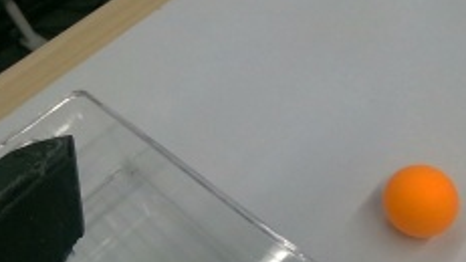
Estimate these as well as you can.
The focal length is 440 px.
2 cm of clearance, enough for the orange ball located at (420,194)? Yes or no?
No.

